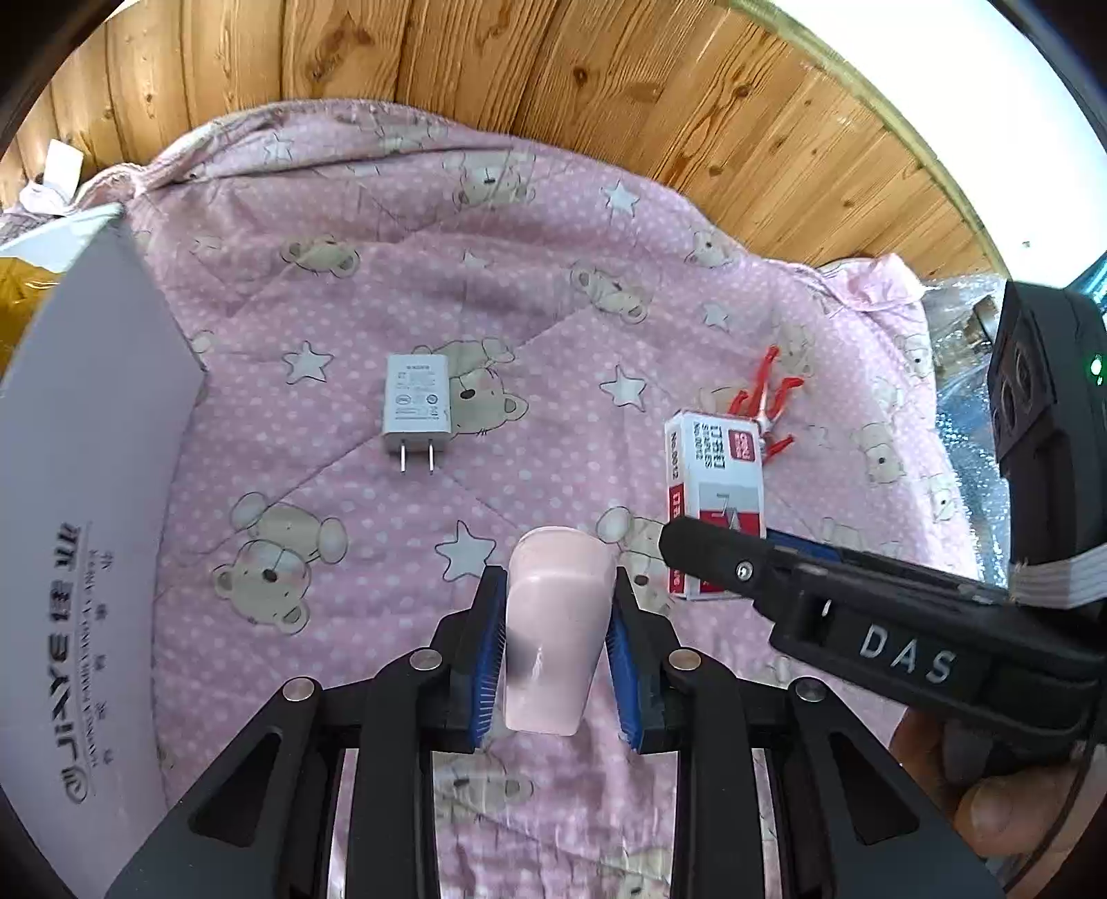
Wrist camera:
<question>Please tell me whether the pink stapler or the quilt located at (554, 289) is farther from the camera.</question>
<answer>The quilt</answer>
<question>What's the spatial distance between the quilt and the pink stapler located at (554, 642)? Roughly is fine.</question>
<answer>21 centimeters</answer>
